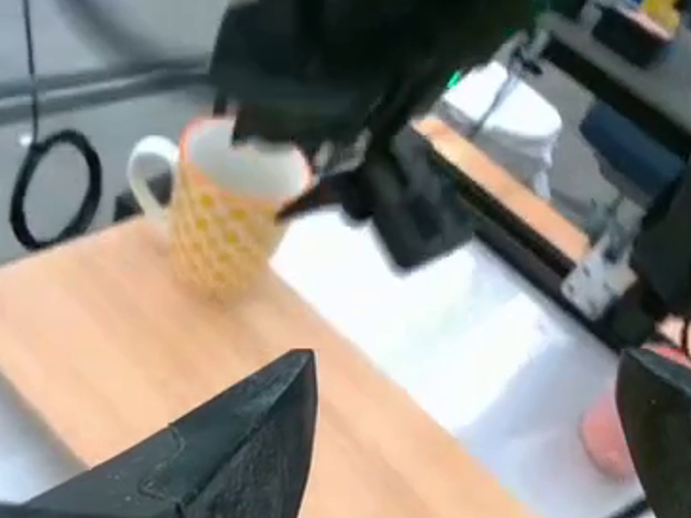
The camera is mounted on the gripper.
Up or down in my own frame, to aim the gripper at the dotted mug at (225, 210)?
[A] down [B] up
A
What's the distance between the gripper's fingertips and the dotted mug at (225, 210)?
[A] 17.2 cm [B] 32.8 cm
B
